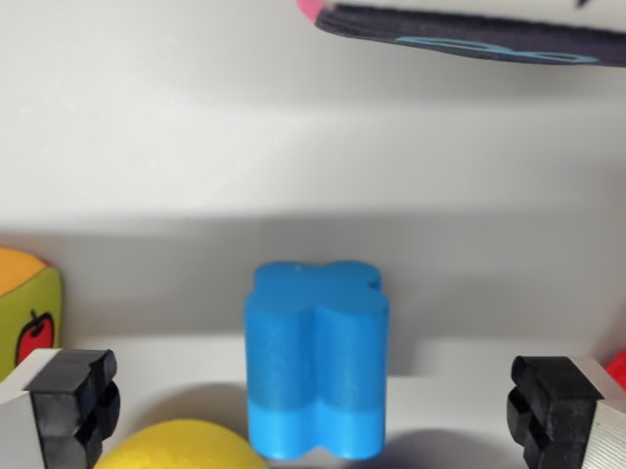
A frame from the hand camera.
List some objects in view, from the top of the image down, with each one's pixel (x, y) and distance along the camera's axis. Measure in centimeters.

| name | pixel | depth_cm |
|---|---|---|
| red object | [39, 332] | 13.6 |
| blue clover-shaped block | [316, 337] | 11.9 |

